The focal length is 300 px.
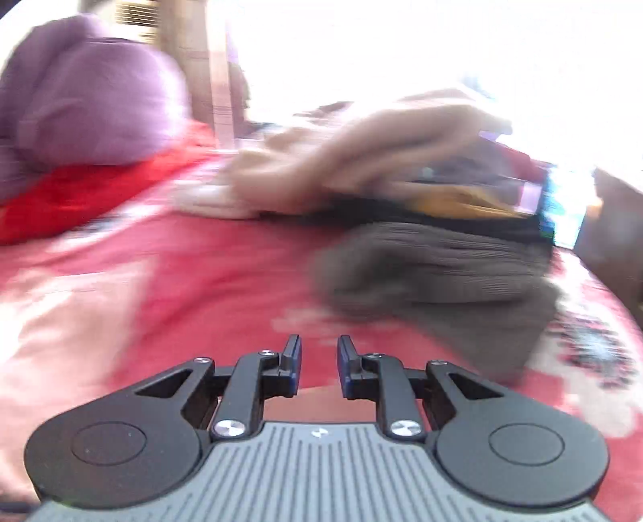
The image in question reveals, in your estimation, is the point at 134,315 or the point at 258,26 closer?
the point at 134,315

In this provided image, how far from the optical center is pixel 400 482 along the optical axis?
39 mm

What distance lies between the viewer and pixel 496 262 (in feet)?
0.685

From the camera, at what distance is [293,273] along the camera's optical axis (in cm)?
31.4

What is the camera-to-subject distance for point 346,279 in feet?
0.761

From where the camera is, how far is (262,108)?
1.993 meters

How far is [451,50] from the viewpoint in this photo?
4.894 ft

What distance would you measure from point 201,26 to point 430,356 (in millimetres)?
2313

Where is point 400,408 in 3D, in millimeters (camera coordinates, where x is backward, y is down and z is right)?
(-64, 33, 20)

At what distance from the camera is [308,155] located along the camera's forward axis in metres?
0.320

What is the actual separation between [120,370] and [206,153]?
2.645 feet

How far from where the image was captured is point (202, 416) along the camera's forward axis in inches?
2.71

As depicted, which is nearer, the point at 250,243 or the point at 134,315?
the point at 134,315

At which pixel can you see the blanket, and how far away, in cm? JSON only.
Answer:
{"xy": [225, 289], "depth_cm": 29.2}

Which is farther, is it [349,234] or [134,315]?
[349,234]

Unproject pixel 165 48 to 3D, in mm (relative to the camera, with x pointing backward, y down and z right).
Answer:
(-1514, -1619, -1102)

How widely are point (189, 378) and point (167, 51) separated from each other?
7.923 feet

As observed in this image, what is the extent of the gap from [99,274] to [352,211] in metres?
0.343
